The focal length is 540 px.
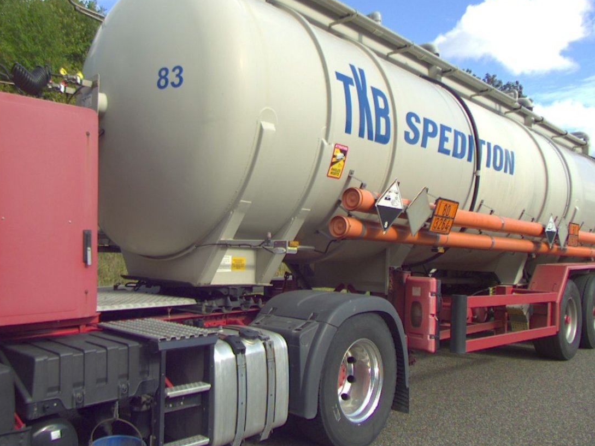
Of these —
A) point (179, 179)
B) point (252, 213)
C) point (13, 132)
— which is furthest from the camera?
point (252, 213)

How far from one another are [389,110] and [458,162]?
50.2 inches

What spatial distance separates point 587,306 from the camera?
858 centimetres

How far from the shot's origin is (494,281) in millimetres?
9084

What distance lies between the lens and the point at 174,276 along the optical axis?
4180 millimetres

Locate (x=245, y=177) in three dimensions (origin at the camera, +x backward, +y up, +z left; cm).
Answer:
(-361, 29, 35)

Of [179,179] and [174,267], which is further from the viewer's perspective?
[174,267]

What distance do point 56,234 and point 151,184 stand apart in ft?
3.95

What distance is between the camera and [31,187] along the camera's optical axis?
2462mm

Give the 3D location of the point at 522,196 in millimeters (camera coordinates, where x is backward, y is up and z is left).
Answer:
(-7047, 290, -2621)

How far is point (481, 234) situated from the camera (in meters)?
5.94

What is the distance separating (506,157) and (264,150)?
12.8ft

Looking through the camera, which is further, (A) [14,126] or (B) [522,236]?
(B) [522,236]

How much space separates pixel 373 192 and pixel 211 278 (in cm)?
137

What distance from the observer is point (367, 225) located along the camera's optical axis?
4.33m

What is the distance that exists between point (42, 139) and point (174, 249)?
5.28 feet

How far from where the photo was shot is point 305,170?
402 centimetres

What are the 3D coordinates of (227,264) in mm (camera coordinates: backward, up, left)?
(-3932, -292, 517)

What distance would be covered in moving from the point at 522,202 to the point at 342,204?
132 inches

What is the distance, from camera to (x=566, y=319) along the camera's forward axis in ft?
24.7

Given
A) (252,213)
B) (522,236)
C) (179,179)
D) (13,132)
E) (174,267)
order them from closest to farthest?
1. (13,132)
2. (179,179)
3. (252,213)
4. (174,267)
5. (522,236)

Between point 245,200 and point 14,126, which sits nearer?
point 14,126

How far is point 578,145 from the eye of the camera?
10763 mm
